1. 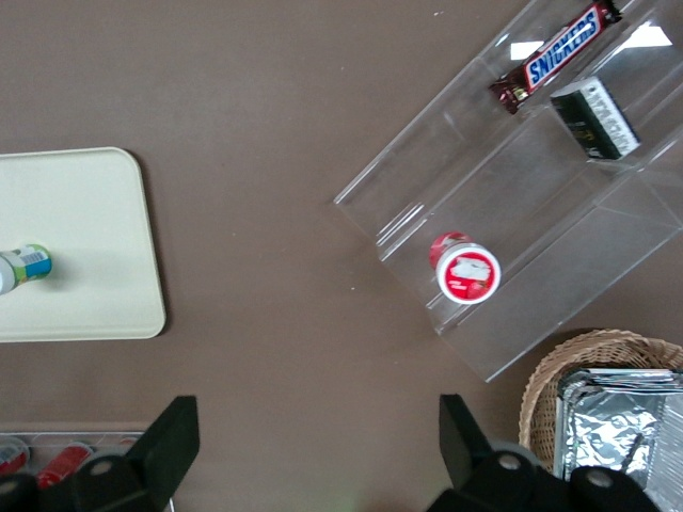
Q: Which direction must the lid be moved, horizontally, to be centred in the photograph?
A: left
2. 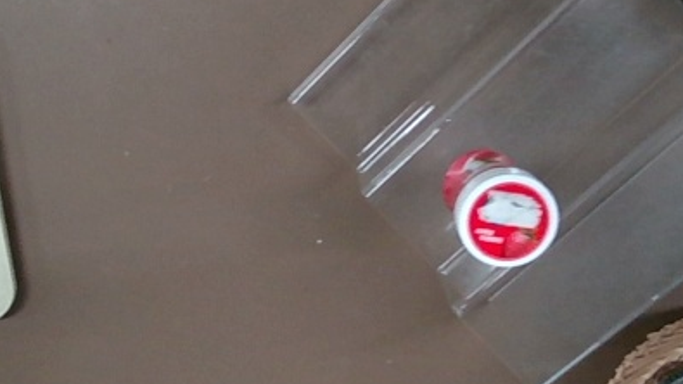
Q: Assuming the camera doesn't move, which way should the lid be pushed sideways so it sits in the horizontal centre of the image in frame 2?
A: left
